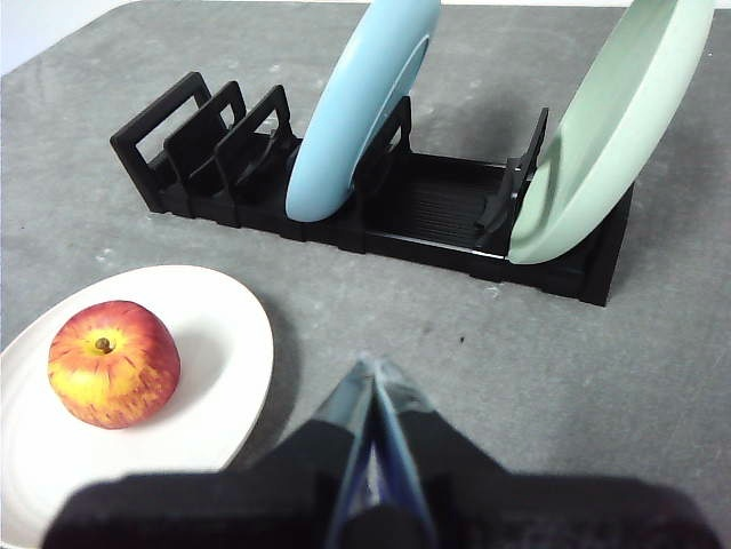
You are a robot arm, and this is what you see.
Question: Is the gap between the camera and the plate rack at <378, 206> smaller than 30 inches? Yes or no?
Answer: yes

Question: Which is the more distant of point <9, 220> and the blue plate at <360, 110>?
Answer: point <9, 220>

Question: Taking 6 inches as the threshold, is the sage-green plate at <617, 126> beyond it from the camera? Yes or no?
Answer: yes

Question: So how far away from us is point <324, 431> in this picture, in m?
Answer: 0.091 metres

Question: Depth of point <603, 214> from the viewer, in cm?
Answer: 26.1 centimetres

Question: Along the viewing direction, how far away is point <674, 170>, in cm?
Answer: 42.0 centimetres

